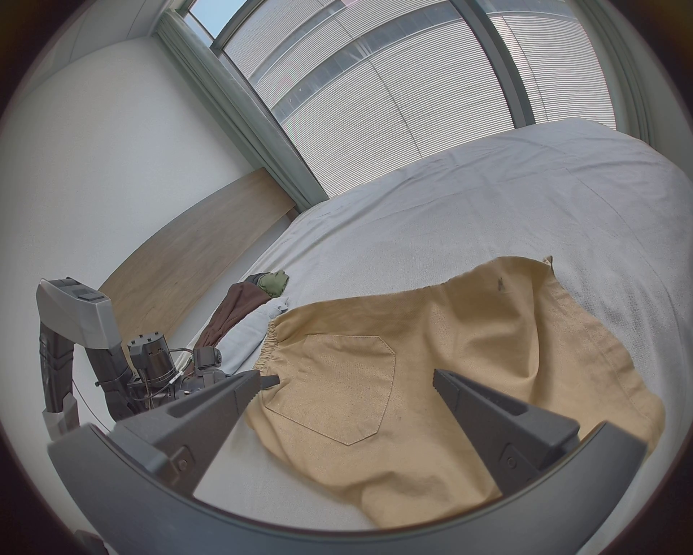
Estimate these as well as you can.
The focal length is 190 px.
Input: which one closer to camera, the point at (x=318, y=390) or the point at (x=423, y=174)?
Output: point at (x=318, y=390)
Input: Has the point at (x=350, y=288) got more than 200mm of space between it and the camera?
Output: yes
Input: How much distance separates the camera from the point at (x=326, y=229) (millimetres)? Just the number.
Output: 712
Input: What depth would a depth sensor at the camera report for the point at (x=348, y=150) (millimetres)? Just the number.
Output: 1077
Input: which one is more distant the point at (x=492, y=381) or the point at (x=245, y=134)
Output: point at (x=245, y=134)
